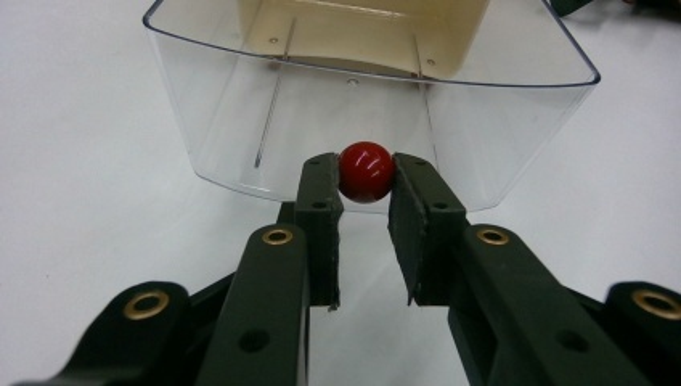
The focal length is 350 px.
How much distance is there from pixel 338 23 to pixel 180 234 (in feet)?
0.556

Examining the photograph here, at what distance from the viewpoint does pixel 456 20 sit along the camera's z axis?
0.219 m

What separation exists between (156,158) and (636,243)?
232 millimetres

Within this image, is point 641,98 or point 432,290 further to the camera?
point 641,98

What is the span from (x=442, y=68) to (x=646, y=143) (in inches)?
5.33

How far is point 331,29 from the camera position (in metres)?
0.225

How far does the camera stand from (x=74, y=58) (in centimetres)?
20.5

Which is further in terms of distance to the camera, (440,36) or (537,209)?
(440,36)

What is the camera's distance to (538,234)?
16.2cm

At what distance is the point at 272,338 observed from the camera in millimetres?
50

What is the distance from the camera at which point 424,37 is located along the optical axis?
9.04 inches

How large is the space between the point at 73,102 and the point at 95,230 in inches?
3.45

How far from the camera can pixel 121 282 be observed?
127mm

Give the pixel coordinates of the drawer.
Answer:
(243, 135)

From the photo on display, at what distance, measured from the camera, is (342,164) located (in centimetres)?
11.0

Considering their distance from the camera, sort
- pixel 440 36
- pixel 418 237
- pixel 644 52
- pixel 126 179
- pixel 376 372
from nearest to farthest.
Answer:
pixel 418 237 < pixel 376 372 < pixel 126 179 < pixel 440 36 < pixel 644 52

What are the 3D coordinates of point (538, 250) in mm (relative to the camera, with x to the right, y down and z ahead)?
(89, 26, 156)

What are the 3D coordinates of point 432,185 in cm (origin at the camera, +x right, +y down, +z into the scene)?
(2.4, -0.2, 9.1)
